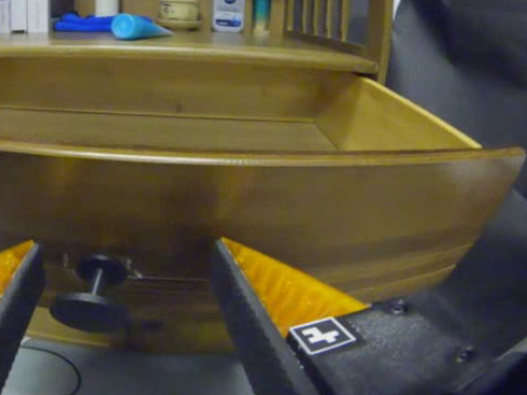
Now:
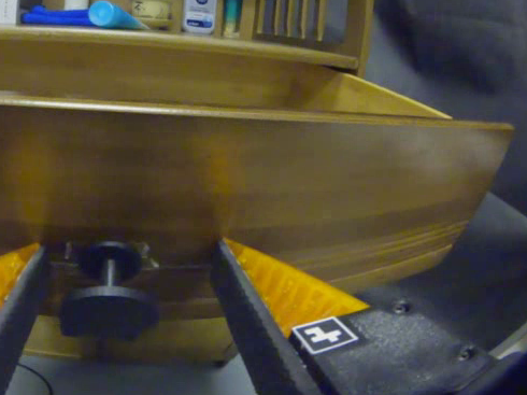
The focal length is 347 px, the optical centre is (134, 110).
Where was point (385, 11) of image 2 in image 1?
[420, 1]
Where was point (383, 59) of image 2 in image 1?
[419, 49]
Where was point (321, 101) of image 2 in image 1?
[340, 109]
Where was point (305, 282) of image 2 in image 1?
on the gripper
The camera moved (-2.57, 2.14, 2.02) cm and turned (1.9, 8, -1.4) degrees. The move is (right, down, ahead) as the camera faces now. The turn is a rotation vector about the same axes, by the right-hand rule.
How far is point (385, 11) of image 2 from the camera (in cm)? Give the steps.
In image 1: (420, 1)
Lens distortion: too large to triangulate
Depth by eye ≈ 78.0 cm
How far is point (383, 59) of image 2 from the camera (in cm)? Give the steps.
In image 1: (419, 49)
Lens distortion: too large to triangulate
Depth by eye ≈ 80.6 cm
